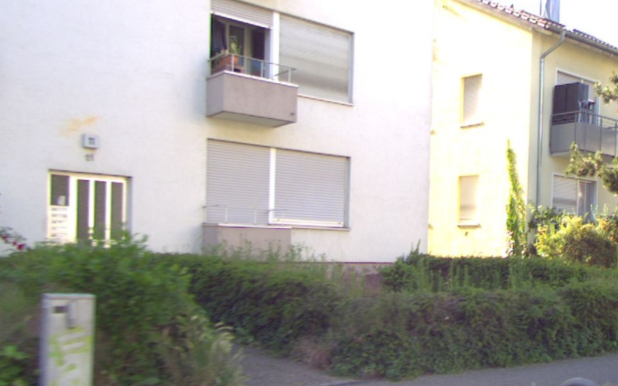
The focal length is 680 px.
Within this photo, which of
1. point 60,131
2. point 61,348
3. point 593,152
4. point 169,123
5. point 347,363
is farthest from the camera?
point 593,152

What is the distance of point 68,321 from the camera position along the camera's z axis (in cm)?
533

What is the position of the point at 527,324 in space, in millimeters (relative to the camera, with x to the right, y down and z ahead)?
(2827, 1628, 8411)

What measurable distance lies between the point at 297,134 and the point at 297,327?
7.63 meters

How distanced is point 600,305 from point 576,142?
11.1 meters

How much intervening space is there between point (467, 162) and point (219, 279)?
13.6 metres

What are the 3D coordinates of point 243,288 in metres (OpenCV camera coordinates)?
(-0.85, 1.24, 9.19)

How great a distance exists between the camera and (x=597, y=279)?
9913mm

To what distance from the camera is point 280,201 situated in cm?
1515

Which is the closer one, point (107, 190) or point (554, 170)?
point (107, 190)

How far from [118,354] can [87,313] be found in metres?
0.64

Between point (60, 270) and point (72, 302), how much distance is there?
364 millimetres

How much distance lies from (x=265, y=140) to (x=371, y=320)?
787cm

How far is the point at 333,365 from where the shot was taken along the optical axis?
7.43m

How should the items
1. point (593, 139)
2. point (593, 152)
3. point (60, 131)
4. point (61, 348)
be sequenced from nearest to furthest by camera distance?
1. point (61, 348)
2. point (60, 131)
3. point (593, 152)
4. point (593, 139)

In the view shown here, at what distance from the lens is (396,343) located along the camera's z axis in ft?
24.0

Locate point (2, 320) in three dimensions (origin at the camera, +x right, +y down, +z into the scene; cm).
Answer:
(-292, 121, 693)

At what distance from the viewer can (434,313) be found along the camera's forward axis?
7679 millimetres

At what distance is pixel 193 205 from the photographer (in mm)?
13973

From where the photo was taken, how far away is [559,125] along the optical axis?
65.3 ft

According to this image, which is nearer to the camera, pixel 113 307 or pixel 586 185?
pixel 113 307

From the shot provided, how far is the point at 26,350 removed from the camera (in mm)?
5557

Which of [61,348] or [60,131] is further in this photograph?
[60,131]
